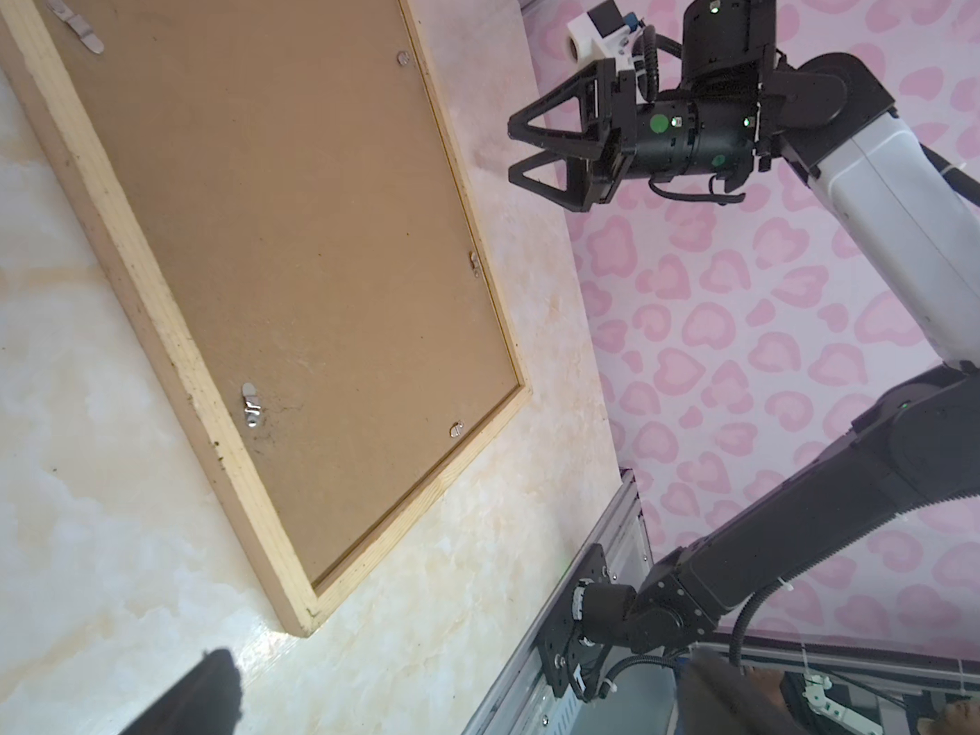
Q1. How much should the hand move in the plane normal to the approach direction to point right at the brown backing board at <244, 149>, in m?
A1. 0.125 m to the left, then 0.092 m up

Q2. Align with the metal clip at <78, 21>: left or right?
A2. left

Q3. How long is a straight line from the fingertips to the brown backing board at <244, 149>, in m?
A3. 0.303 m

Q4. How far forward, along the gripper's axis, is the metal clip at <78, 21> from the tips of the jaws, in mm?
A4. 215 mm

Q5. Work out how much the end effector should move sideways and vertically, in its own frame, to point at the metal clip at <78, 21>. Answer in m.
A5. 0.176 m to the left, then 0.142 m up

